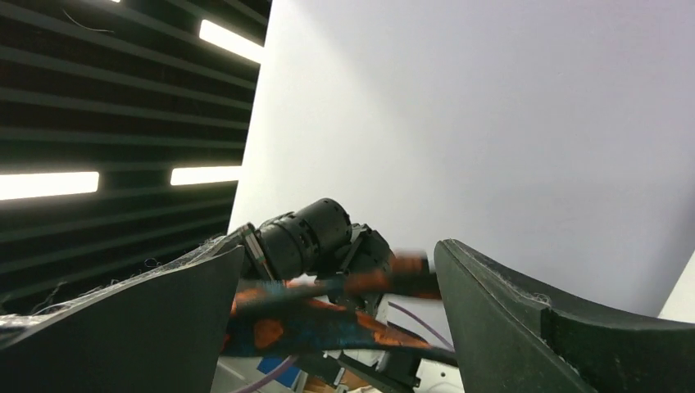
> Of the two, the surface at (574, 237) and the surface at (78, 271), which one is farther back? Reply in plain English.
The farther one is the surface at (78, 271).
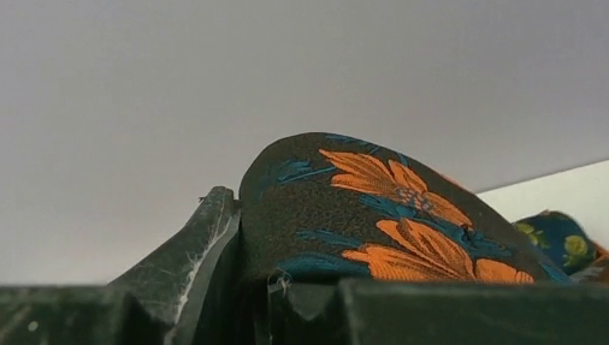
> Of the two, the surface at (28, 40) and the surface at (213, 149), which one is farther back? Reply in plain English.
The farther one is the surface at (213, 149).
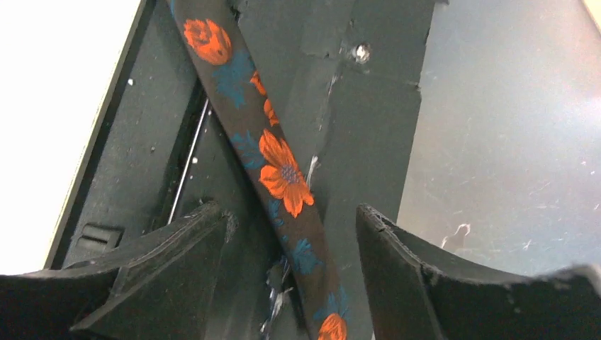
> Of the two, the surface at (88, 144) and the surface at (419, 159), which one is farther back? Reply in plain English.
The farther one is the surface at (419, 159).
